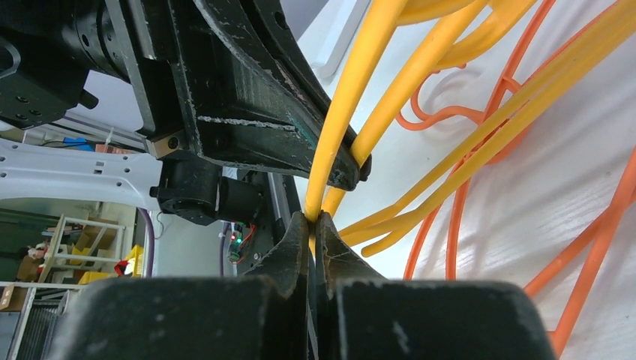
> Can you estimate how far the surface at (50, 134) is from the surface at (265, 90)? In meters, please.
0.723 m
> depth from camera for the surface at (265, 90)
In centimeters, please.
14.1 cm
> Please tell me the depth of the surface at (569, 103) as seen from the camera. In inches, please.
8.9 in
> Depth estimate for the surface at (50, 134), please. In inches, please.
25.5 in
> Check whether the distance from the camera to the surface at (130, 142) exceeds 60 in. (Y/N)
N
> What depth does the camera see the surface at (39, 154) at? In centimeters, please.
35.7 cm
